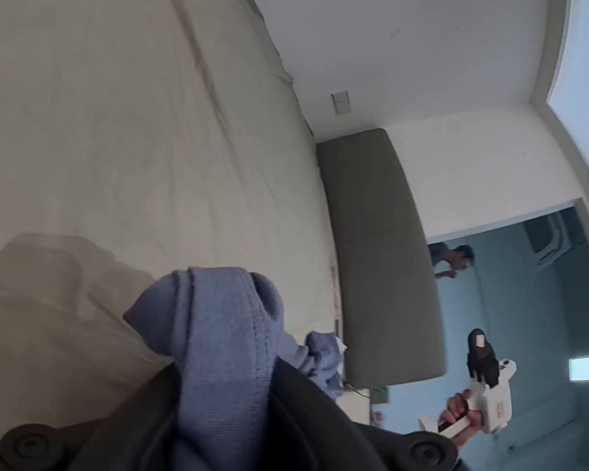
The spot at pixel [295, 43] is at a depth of 116.4 centimeters.
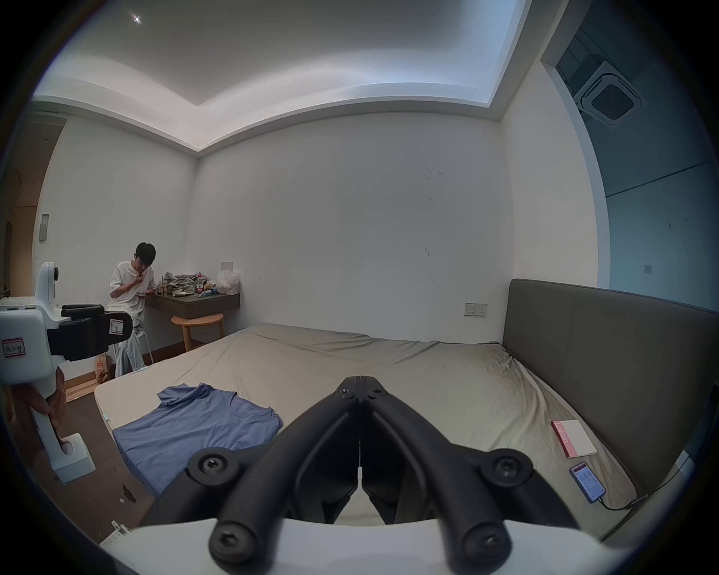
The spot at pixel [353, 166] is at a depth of 149.9 centimeters.
